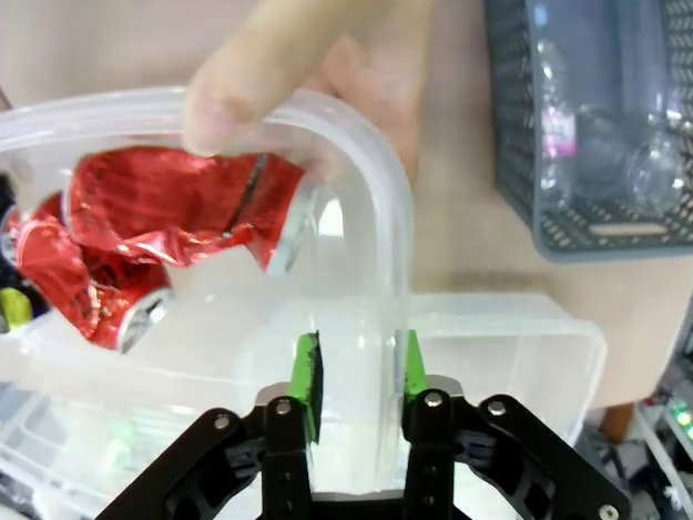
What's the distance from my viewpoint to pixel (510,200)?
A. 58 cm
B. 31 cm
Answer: B.
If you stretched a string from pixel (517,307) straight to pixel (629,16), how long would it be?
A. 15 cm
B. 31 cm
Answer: B.
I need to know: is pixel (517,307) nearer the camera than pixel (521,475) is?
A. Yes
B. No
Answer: B.
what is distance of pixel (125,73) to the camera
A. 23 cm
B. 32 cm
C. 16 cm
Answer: B.
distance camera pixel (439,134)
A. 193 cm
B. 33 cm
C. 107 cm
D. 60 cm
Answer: B.
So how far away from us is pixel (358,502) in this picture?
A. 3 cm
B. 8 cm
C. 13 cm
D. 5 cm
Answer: B.
